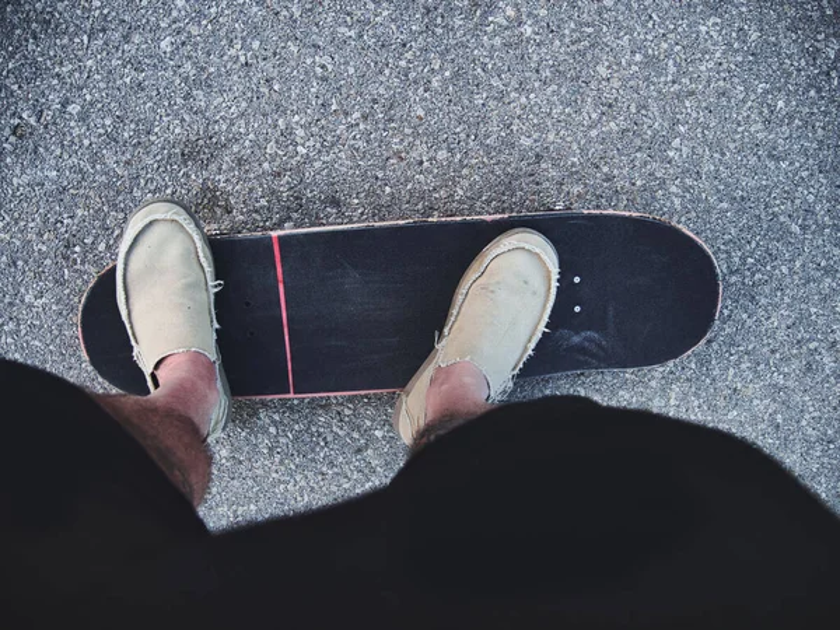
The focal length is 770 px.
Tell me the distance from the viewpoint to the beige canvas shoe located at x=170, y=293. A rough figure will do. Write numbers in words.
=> thirty-six inches
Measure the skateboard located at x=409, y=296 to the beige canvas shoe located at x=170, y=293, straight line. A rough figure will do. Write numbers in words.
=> eleven inches
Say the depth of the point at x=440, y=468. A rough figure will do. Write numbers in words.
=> twenty-eight inches
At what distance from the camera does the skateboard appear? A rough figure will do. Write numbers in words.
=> thirty-eight inches
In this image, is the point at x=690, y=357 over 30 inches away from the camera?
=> yes
